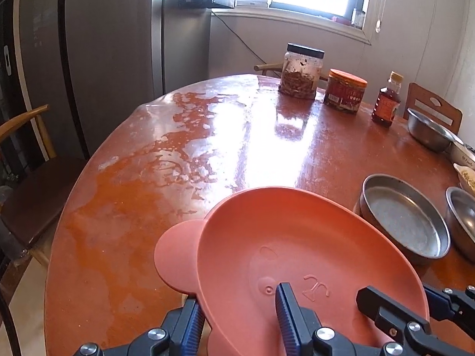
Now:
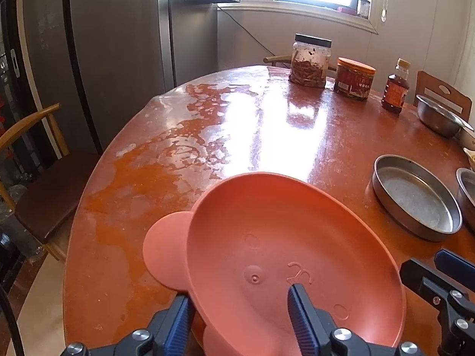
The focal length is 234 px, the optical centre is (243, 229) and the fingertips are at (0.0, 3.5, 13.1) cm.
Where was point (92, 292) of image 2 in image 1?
[72, 316]
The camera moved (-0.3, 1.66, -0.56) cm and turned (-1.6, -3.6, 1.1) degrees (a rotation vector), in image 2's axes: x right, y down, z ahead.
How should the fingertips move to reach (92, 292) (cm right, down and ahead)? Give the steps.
Same point in image 1: (72, 316)
Lens distortion: too large to triangulate
Depth by eye ≈ 15.1 cm
Right of the camera ≈ -11.9 cm
Down from the camera ≈ 5.0 cm
From the fingertips = (right, down, depth) − fingertips = (-11.9, 5.0, 15.1) − (0.0, 3.5, 13.1) = (-11.9, 1.5, 2.0) cm
Would the fingertips close on that exact spot? no
